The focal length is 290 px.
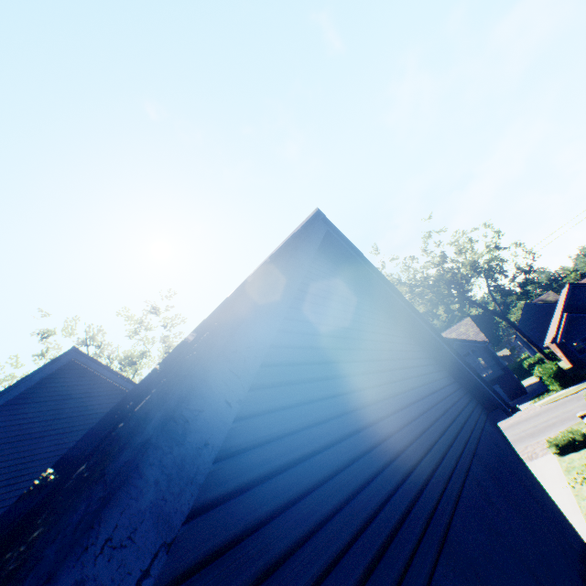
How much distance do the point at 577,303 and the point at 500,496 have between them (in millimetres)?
41191

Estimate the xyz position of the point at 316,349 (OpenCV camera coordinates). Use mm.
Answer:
(225, 542, 2818)

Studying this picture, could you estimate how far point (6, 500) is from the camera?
7551 mm

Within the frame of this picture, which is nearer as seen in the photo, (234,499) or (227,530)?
(227,530)

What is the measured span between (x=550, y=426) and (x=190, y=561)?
24.1 metres

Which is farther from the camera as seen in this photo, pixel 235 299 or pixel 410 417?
pixel 410 417

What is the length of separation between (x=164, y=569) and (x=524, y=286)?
124 feet

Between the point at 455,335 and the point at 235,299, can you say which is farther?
the point at 455,335

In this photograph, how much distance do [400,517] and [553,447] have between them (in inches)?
650

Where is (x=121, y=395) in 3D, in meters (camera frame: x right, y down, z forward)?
(-6.59, 3.92, 11.25)

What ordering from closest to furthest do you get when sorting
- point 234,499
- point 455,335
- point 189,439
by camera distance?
1. point 189,439
2. point 234,499
3. point 455,335

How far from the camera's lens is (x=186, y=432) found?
91 cm

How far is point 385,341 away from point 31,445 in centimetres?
1053

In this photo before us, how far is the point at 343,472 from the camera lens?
1.97 meters

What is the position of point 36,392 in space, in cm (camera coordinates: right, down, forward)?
(-825, 319, 941)

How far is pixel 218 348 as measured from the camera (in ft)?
3.68

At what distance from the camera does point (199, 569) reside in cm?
106

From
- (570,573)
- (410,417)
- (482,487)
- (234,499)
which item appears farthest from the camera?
(570,573)

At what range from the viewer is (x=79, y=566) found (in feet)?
1.90

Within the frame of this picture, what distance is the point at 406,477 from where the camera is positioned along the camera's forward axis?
8.22 feet

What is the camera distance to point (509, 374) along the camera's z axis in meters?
35.4

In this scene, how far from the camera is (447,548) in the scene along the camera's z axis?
228 centimetres

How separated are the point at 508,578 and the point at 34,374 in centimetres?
1209
